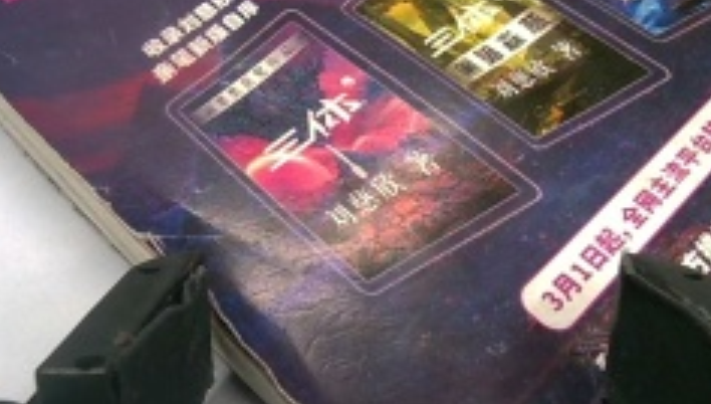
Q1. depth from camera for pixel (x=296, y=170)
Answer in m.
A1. 0.124 m

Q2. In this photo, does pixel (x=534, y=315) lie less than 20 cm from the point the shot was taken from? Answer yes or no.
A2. yes

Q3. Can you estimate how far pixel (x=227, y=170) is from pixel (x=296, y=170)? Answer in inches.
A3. 0.5 in

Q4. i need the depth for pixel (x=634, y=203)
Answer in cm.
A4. 12.5 cm

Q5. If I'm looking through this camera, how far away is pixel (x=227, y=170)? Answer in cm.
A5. 12.2 cm

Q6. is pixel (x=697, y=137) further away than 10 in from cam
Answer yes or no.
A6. no

